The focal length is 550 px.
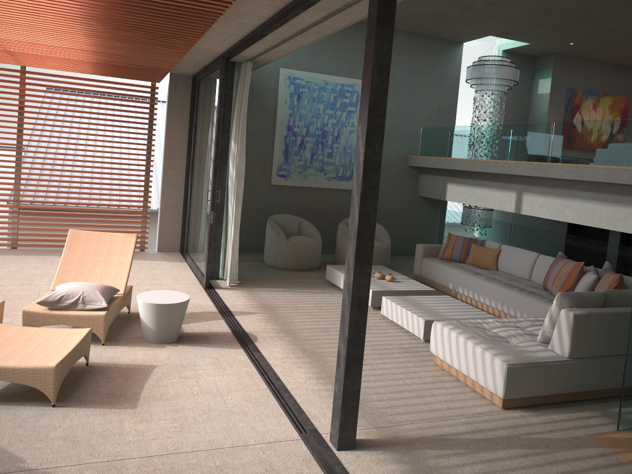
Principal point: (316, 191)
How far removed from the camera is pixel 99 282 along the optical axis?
541 centimetres

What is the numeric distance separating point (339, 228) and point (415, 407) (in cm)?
521

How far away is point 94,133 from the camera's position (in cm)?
1430

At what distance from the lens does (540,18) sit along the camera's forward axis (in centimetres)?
877

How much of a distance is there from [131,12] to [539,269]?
5.71 meters

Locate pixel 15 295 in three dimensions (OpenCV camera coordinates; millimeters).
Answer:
(-3311, 1145, 6001)

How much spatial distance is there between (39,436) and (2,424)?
29cm

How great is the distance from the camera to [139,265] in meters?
7.97

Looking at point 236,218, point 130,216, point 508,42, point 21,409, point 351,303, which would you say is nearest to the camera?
point 351,303

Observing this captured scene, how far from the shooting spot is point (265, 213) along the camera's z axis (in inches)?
382

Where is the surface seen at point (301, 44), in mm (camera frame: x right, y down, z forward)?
(-154, -1557, 5797)

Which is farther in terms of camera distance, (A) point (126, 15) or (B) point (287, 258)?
(B) point (287, 258)

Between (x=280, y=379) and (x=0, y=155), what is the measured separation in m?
6.26

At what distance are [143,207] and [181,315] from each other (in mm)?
4448

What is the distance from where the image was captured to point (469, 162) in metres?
8.84

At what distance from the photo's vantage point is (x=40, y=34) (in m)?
5.50

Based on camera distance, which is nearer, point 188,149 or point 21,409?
point 21,409

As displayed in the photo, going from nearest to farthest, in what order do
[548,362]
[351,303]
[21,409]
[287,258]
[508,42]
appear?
[351,303], [21,409], [548,362], [287,258], [508,42]

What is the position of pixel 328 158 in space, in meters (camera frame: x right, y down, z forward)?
(0.22, -0.59, 10.01)

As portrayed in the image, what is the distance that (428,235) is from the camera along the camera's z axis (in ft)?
36.0

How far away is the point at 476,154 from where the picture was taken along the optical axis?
903 centimetres

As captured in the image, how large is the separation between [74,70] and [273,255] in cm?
407

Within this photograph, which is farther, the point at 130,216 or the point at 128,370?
the point at 130,216
